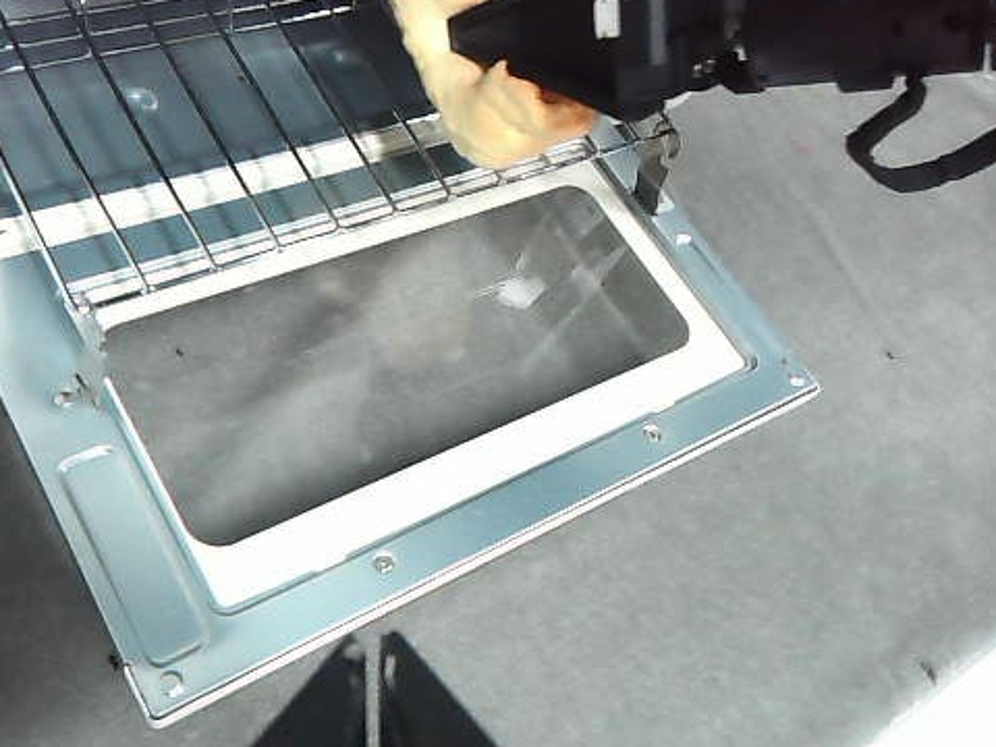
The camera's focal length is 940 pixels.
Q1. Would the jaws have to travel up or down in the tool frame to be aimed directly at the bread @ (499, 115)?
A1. up

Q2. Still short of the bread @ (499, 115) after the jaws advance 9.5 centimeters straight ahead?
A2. yes

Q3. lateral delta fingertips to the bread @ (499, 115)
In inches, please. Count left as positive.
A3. -1.6

